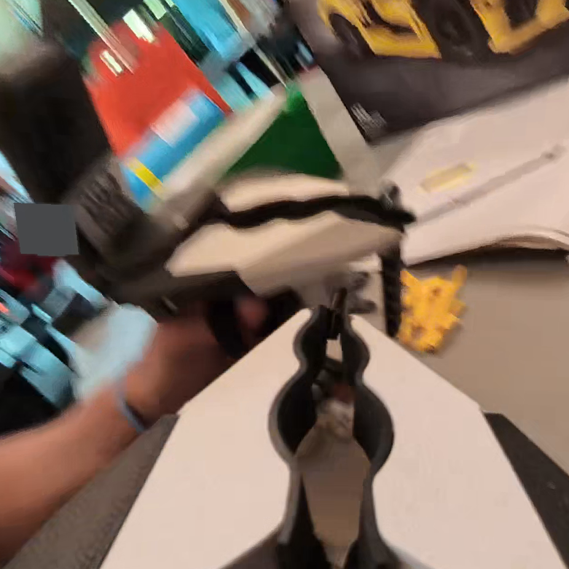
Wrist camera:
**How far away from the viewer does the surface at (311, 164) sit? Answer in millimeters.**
It's about 609 millimeters away.

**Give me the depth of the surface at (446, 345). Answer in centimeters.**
28.8 centimeters.

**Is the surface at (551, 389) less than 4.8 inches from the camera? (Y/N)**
N

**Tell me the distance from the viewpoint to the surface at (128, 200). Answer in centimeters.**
Its depth is about 28.3 centimeters.

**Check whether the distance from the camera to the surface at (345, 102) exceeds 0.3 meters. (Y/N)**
Y

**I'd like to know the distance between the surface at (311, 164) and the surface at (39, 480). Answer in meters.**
The distance is about 0.429 meters.

